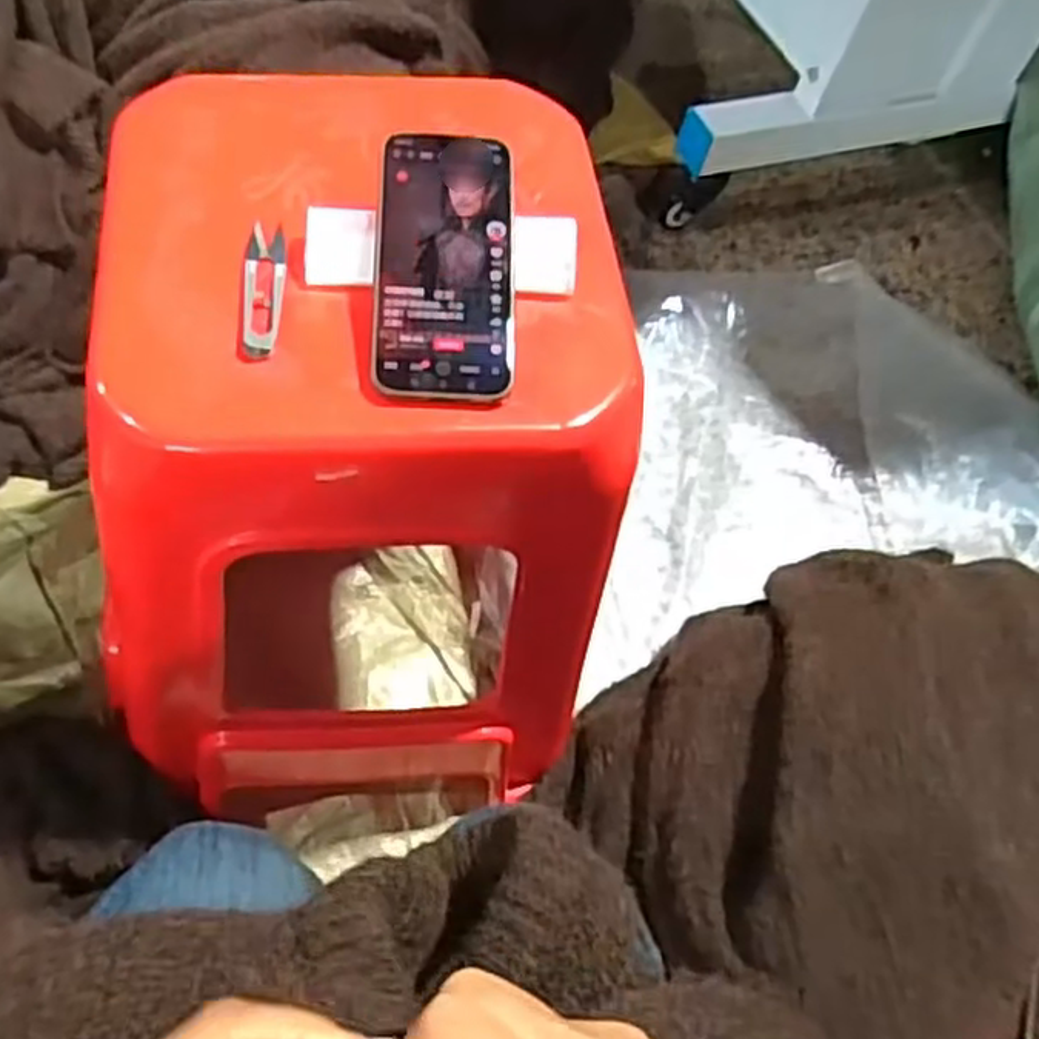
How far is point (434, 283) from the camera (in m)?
0.54
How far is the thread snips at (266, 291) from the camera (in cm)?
56.0
